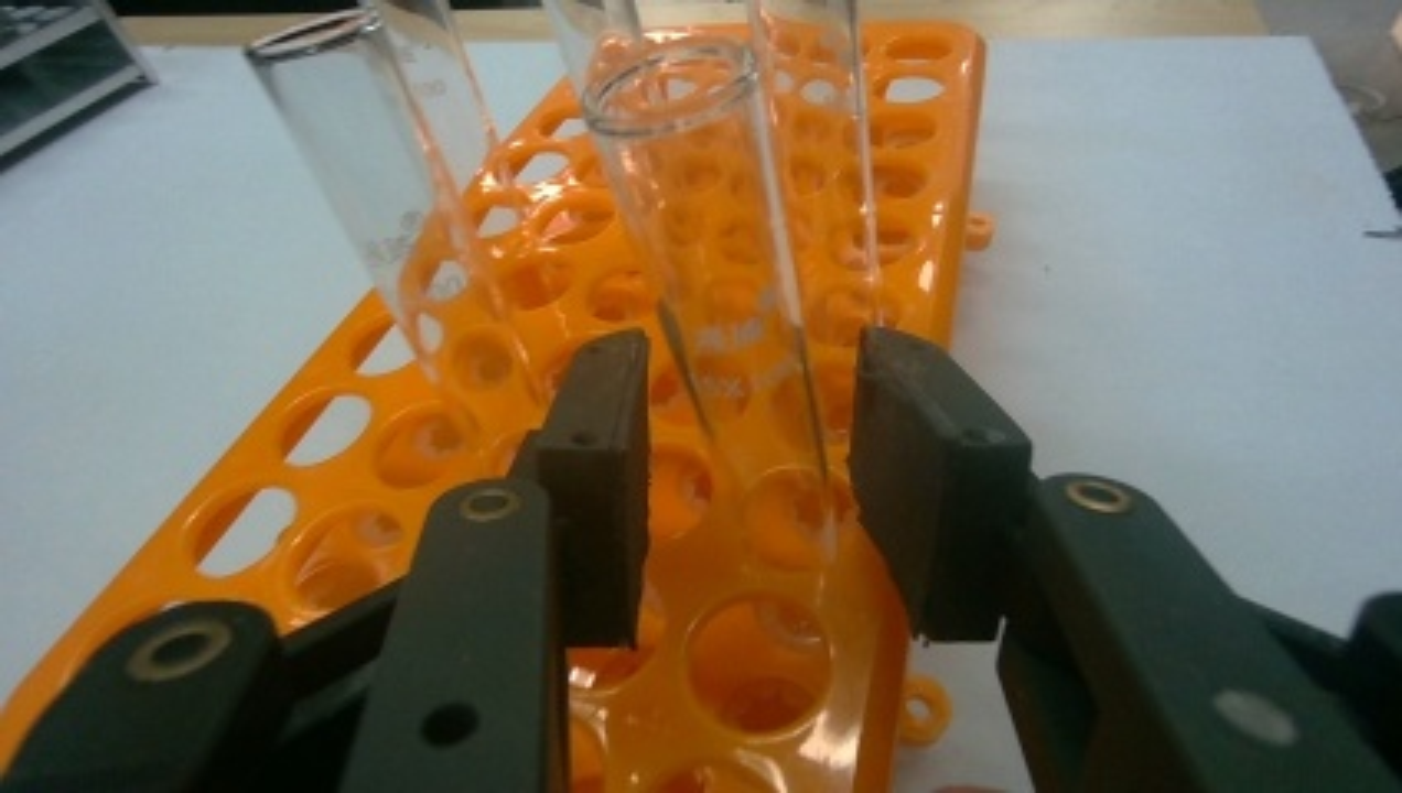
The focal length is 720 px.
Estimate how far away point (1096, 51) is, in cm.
29.0
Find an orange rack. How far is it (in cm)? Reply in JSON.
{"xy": [755, 702], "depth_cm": 9.7}
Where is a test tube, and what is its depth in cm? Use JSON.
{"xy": [322, 64], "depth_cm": 7.8}
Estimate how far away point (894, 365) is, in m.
0.090
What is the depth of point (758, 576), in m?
0.104
